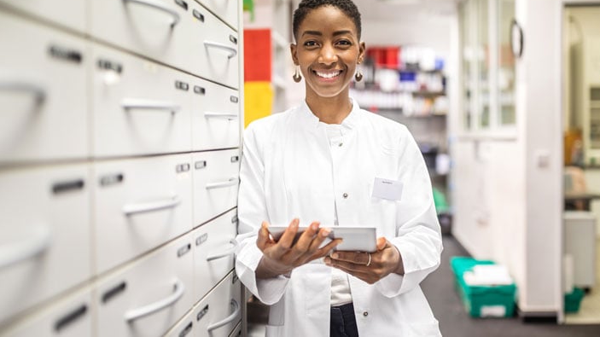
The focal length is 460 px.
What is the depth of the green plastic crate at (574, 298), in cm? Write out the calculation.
Edges: (577, 287), (567, 313)
True size ≈ 21.1 cm
Size in the image = sqrt((577 - 567)^2 + (313 - 287)^2) = 28 px
Distance = focal length * true size / size in the image = 460 * 21.1 / 28 = 346.6 cm
